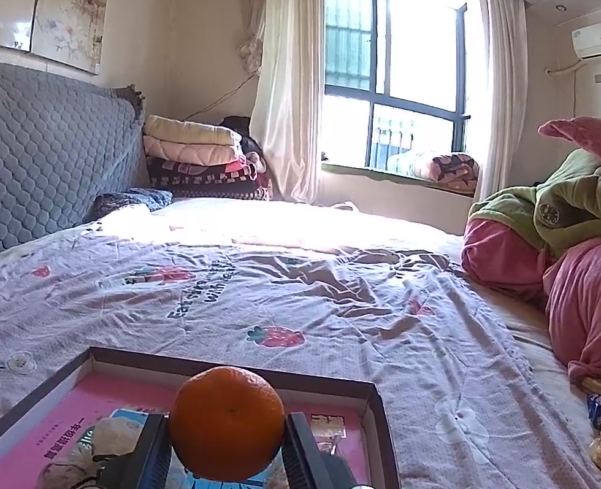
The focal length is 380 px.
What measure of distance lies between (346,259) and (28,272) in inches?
26.17

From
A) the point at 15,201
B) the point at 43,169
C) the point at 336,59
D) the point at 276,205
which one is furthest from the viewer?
the point at 336,59

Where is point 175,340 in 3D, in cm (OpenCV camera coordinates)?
(-15.3, 11.6, 43.6)

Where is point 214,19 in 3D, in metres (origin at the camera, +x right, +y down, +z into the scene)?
(-0.558, -1.818, 2.551)

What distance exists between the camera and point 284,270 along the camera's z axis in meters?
0.731

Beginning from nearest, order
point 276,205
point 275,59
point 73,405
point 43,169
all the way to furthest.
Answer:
1. point 73,405
2. point 43,169
3. point 276,205
4. point 275,59

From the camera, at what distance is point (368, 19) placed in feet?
10.634

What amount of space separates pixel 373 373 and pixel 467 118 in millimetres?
3586

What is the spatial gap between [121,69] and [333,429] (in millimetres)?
2239

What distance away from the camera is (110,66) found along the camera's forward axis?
174.2 cm

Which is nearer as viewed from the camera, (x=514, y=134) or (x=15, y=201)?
(x=15, y=201)

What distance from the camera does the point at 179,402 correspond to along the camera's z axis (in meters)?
0.102

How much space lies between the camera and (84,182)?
3.939ft

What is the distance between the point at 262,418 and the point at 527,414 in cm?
38.7

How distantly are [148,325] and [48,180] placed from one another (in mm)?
848

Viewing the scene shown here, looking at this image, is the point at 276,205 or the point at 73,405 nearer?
the point at 73,405

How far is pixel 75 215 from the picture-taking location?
44.41 inches

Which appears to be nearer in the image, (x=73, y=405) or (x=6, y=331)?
(x=73, y=405)

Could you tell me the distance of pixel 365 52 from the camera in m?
3.327

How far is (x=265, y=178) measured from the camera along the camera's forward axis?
7.574 feet

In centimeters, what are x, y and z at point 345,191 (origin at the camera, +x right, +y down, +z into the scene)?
(35.0, -40.8, 286.9)

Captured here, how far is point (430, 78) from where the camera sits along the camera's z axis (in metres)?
3.333

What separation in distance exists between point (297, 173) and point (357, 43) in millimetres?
1741
